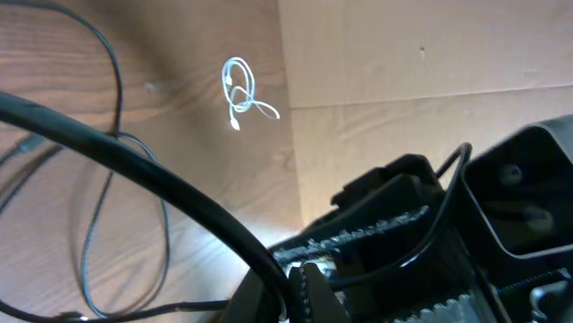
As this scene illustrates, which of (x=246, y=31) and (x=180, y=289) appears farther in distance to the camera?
(x=246, y=31)

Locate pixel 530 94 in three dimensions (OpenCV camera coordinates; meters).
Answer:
(0.571, -0.158, 0.749)

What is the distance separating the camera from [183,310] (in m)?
0.504

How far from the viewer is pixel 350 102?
894 millimetres

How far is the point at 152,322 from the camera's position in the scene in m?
0.443

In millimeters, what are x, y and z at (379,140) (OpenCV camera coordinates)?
(260, -59, 898)

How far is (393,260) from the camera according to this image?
15.4 cm

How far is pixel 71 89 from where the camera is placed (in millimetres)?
342

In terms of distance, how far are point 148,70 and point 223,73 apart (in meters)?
0.198

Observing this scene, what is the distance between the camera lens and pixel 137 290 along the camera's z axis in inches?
16.59

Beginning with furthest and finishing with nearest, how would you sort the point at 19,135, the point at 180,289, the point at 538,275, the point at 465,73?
the point at 465,73
the point at 180,289
the point at 19,135
the point at 538,275

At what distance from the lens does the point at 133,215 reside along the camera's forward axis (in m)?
0.416

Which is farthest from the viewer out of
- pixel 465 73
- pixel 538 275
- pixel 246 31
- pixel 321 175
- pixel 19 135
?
pixel 321 175

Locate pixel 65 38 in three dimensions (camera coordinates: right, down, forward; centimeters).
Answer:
(-23.4, -13.0, 33.6)

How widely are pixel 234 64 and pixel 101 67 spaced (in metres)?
0.320

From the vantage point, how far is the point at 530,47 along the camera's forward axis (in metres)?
0.721

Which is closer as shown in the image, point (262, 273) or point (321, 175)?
point (262, 273)

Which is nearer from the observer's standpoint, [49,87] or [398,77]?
[49,87]

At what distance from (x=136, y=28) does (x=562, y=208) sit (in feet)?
1.559

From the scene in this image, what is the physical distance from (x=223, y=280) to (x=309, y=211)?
46.7 cm

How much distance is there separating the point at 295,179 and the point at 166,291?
0.580 meters

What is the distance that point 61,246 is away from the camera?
1.079 ft

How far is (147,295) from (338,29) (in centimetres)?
75.0
